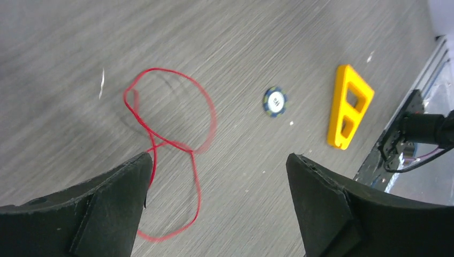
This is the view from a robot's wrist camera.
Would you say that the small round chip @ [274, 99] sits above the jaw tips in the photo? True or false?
True.
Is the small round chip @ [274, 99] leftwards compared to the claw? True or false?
False.
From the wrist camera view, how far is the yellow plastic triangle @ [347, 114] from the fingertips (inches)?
Approx. 12 in.
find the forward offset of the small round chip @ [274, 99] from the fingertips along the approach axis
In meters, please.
Approx. 0.15 m.
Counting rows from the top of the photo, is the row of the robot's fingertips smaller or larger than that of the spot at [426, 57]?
Larger.
